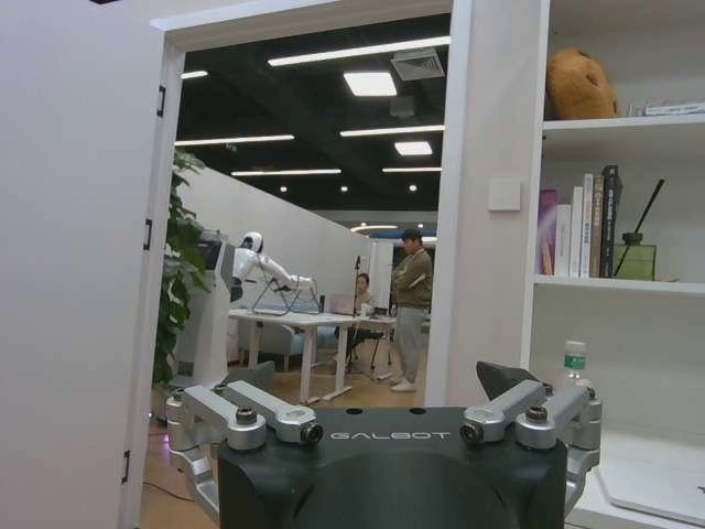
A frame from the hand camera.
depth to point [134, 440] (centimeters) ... 171
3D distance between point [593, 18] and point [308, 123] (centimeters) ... 566
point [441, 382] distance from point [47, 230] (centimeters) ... 129
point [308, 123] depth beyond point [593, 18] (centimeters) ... 531
